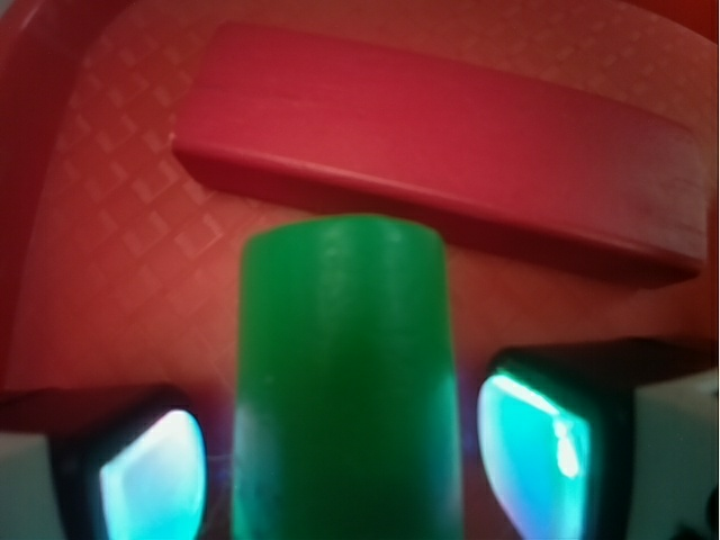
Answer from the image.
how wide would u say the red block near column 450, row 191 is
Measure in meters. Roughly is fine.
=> 0.03 m wide.
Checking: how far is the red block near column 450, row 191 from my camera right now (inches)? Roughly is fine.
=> The camera is 2 in from the red block near column 450, row 191.
